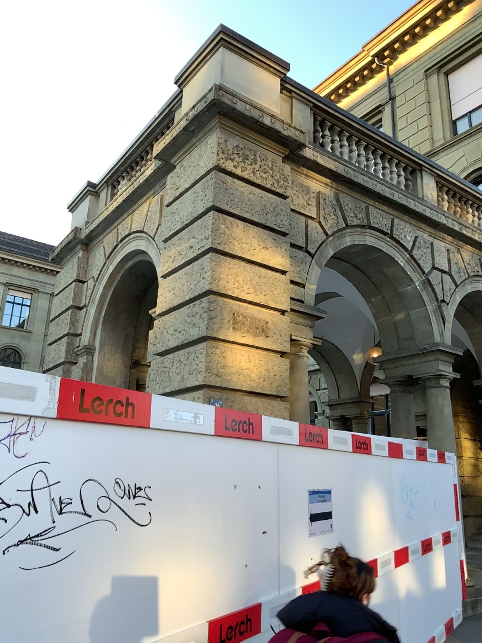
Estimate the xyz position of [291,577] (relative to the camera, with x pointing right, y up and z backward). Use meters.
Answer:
(0.31, -1.61, -3.27)

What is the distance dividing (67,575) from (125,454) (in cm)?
49

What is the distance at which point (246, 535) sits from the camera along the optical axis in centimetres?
293

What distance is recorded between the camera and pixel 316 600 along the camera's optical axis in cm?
187

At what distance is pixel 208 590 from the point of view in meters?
2.57

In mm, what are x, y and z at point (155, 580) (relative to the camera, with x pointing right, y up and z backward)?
(-355, -1118, -2254)

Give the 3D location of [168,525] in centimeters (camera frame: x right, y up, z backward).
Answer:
(-32, -94, -238)

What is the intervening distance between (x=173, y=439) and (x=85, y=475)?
0.54 meters

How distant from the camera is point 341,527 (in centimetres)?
414

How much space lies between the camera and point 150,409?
238 centimetres

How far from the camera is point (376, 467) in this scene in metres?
4.81

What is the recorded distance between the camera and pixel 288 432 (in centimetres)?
347

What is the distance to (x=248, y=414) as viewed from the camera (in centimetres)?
311

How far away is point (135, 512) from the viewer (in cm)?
220

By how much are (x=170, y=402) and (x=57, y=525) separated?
76 cm
